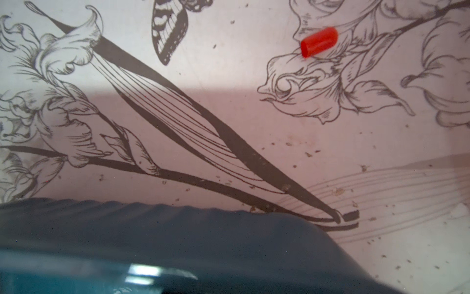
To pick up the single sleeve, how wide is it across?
10mm
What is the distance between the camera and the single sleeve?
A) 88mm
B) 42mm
A
